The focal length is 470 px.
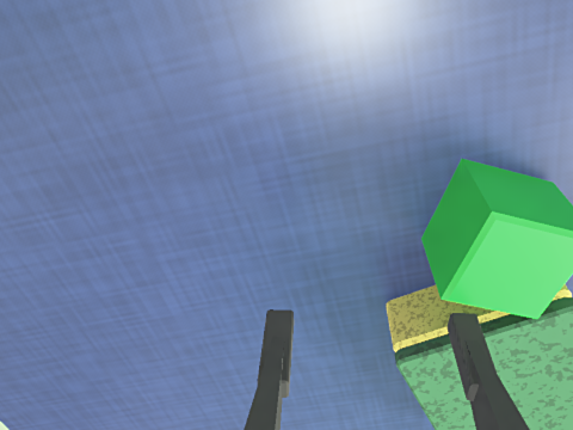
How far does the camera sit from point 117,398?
8.57 inches

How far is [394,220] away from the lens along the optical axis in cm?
15.6

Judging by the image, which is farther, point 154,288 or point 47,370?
point 47,370

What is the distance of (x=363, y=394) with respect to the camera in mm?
211

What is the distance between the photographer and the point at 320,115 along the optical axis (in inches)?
5.37

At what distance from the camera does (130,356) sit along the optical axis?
0.201 m

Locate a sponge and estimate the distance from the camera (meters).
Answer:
(521, 356), 0.148 meters

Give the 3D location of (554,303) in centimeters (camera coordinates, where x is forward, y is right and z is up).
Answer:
(13.9, 8.3, -2.8)

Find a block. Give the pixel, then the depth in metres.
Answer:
[504,240], 0.119 metres

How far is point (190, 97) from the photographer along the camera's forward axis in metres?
0.135

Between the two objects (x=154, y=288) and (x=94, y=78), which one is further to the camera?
(x=154, y=288)

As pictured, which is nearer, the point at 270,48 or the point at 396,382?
the point at 270,48

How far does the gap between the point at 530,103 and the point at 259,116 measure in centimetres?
7.9

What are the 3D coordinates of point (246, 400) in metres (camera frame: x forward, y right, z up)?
(0.216, -0.018, -0.085)

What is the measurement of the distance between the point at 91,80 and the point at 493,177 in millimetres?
118

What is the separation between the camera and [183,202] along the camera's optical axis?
0.156 m

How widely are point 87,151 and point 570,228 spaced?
140 mm

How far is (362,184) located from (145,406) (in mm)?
151

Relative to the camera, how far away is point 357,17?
121 mm
